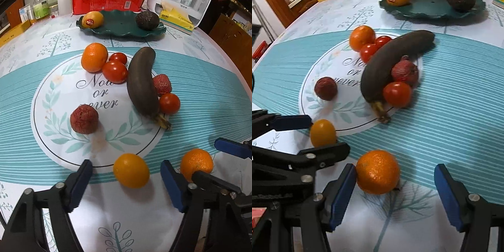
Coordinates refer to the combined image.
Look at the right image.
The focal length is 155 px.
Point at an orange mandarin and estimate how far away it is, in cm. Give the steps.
Pixel: (378, 172)
Edge pixels: (376, 149), (380, 195)
Size in the image = sqrt((380 - 376)^2 + (195 - 149)^2) = 46 px
Physical size: about 3.7 cm
Distance from the camera = focal length * physical size / size in the image = 155 * 3.7 / 46 = 12.5 cm
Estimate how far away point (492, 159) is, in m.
0.131
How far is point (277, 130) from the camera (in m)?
0.144
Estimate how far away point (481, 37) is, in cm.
20.1
